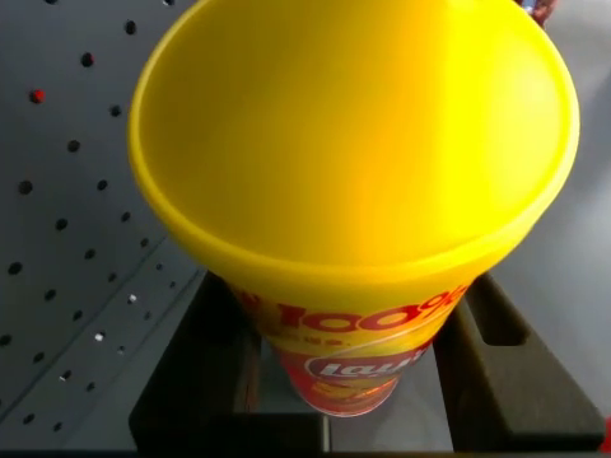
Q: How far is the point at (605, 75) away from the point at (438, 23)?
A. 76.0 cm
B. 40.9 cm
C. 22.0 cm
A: B. 40.9 cm
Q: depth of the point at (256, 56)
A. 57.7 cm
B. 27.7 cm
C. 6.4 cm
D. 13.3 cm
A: C. 6.4 cm
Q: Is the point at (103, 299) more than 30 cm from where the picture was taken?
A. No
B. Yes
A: A. No
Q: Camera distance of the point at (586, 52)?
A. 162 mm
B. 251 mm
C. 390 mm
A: C. 390 mm
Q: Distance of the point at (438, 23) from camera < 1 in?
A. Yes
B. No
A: B. No
